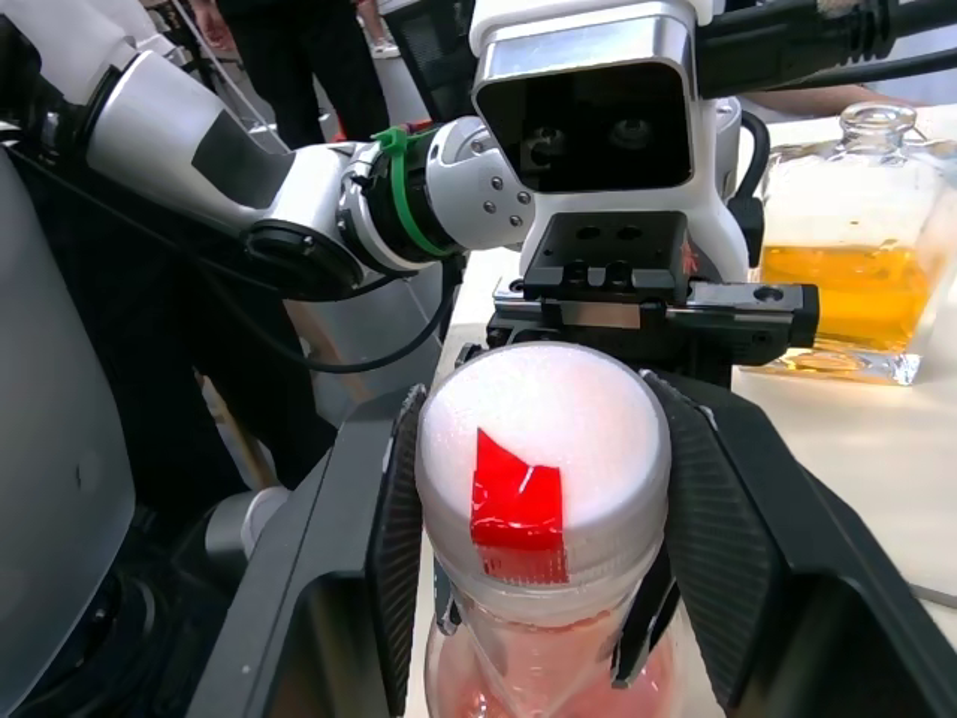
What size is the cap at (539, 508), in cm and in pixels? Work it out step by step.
Actual size ≈ 4.3 cm
Endpoints: (532, 621), (551, 342)
Apparent size = √((551 - 532)² + (621 - 342)²) = 280 px
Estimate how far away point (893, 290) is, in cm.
29.5
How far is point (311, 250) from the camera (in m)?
0.29
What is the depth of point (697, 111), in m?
0.12
